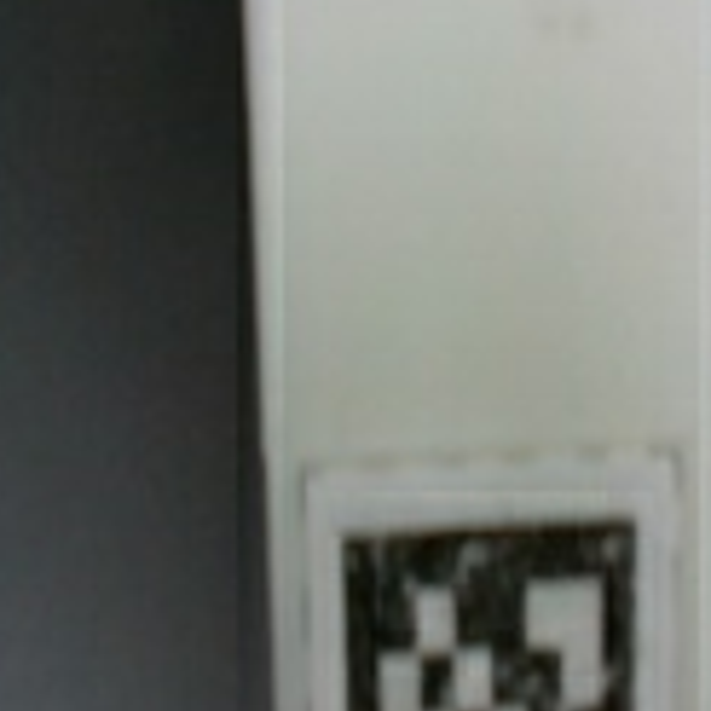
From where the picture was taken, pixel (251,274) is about 0.10 m away.
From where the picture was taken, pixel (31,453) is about 0.10 m away.
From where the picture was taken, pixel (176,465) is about 0.10 m away.
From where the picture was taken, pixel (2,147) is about 0.10 m away.
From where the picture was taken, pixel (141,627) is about 0.11 m away.
